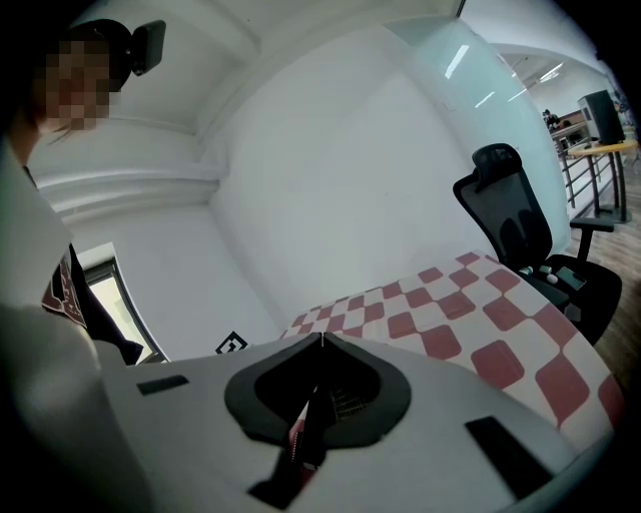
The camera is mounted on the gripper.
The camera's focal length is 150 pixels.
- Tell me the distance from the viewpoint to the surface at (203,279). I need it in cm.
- 115.7 centimetres
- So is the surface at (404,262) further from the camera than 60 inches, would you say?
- nope
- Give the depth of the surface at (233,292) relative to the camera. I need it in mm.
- 1358 millimetres
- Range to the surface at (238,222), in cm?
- 136.1 centimetres
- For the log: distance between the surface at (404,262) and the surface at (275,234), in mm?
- 1052 millimetres
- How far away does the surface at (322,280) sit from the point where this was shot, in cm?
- 127.5 centimetres
